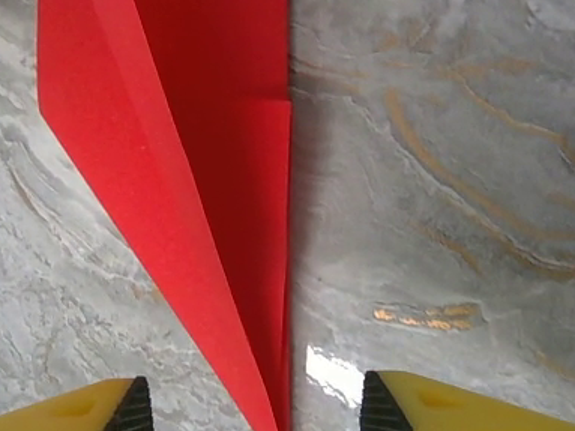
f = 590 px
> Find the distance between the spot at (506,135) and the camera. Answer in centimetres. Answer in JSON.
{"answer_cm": 12.0}
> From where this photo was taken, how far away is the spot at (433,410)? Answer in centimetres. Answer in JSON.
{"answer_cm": 7.9}
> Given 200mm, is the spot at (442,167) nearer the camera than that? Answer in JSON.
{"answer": true}
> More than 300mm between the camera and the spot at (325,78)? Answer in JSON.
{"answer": false}
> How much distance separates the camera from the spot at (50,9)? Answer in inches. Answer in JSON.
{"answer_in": 7.0}
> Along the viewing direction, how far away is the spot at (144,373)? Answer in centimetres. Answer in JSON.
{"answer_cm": 17.4}
